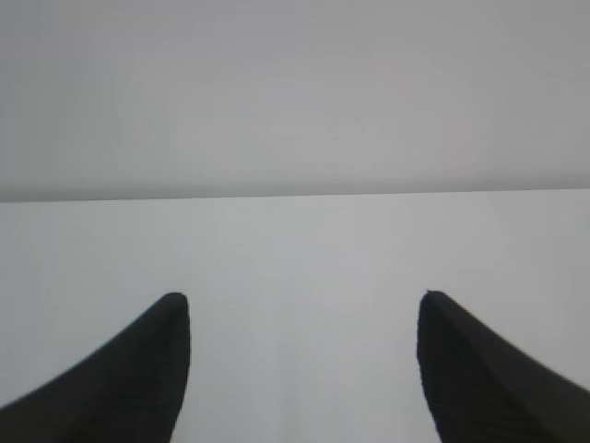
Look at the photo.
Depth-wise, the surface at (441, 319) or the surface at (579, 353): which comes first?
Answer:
The surface at (441, 319) is the nearer one.
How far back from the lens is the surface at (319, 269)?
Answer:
I'd say 0.381 m.
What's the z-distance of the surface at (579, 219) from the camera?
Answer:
The surface at (579, 219) sits about 0.432 m away.
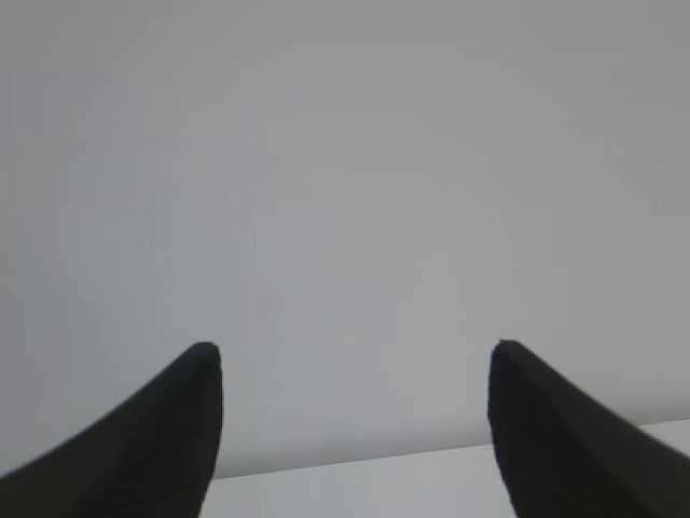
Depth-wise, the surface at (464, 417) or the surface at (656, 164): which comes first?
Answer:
The surface at (656, 164) is the nearer one.
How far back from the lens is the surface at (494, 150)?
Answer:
I'd say 0.371 m.
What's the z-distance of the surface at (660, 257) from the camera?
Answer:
The surface at (660, 257) sits about 0.418 m away.
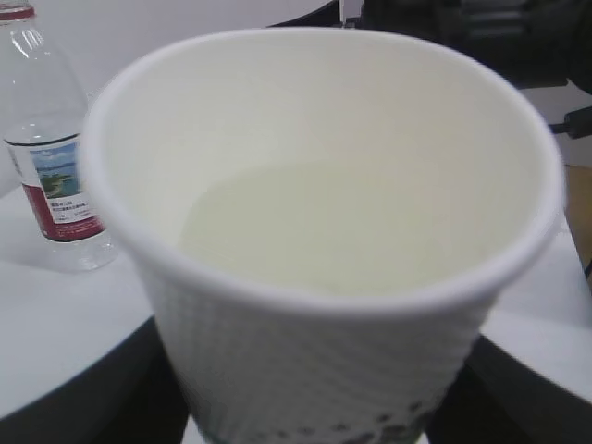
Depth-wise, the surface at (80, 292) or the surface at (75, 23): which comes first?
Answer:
The surface at (80, 292) is the nearer one.
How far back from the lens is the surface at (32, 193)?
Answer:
I'd say 0.358 m.
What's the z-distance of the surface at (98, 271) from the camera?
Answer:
The surface at (98, 271) sits about 0.404 m away.
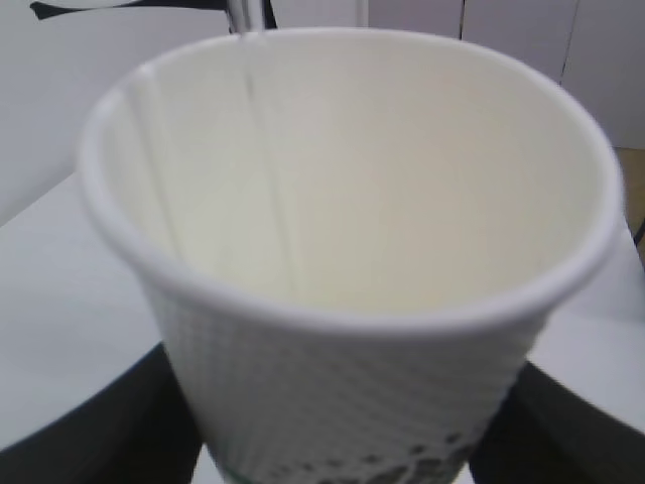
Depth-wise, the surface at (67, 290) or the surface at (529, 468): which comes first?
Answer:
The surface at (529, 468) is the nearer one.
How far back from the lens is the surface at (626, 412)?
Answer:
I'd say 0.292 m.
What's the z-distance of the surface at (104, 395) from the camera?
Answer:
The surface at (104, 395) sits about 0.078 m away.
